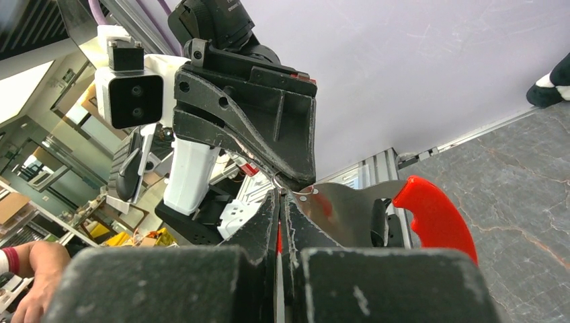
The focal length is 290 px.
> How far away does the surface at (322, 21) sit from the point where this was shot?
I'd say 55.7 centimeters.
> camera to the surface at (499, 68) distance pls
The depth is 54.7 centimeters.
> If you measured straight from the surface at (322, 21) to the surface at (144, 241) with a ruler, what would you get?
The distance is about 287.9 centimeters.
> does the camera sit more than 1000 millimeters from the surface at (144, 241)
Yes.
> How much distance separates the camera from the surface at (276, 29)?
Roughly 58.0 centimeters.
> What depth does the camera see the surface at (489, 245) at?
The depth is 39.6 centimeters.
